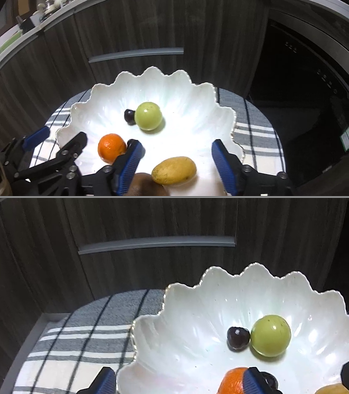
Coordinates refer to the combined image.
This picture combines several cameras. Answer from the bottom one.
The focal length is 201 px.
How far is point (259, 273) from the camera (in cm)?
25.2
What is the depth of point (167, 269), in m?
0.724
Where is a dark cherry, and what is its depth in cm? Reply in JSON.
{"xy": [235, 338], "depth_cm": 22.3}
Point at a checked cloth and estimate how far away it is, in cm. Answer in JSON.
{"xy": [76, 343], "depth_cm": 26.4}
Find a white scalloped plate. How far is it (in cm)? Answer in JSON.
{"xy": [168, 388], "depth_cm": 18.9}
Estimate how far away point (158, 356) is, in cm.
19.9
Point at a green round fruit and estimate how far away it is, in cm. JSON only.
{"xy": [270, 335], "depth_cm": 20.0}
